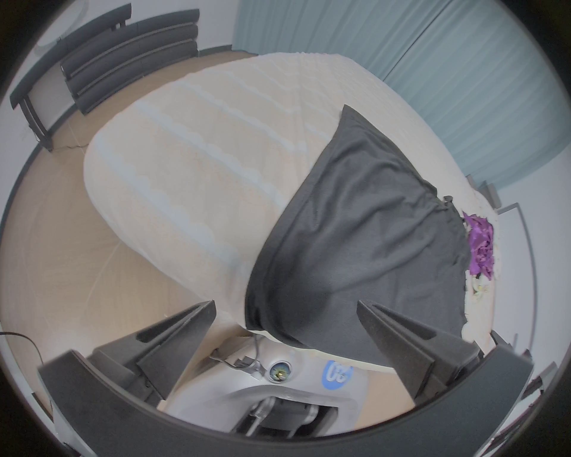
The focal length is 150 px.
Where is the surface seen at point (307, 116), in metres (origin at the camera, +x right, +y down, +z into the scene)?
(0.038, -0.190, 0.224)

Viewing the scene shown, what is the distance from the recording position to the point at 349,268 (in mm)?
153

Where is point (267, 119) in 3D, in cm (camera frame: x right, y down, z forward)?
(-2.4, -15.7, 19.3)

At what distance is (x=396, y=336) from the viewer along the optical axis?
0.160 feet

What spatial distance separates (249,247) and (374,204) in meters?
0.173

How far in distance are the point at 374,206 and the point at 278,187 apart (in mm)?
132

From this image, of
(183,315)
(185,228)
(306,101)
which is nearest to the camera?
(183,315)

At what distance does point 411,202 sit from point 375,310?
0.867 ft

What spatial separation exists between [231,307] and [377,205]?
0.216 m

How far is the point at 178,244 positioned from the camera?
0.122 meters

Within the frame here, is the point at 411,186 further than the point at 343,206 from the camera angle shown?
Yes

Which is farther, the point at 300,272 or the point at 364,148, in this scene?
the point at 364,148

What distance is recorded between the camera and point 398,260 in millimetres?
181

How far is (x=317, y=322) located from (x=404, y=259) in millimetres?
158

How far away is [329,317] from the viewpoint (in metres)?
0.135

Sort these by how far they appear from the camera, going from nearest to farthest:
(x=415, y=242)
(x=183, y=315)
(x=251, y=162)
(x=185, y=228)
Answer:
(x=183, y=315), (x=185, y=228), (x=251, y=162), (x=415, y=242)

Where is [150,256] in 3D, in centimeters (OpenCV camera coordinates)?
(-14.5, 3.0, 13.3)

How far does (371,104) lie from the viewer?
36.0cm

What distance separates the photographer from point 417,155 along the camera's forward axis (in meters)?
0.351

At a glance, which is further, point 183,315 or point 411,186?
point 411,186

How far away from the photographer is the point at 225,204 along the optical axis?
0.139m

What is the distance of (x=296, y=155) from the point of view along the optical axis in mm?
184

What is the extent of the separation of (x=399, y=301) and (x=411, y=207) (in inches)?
6.64
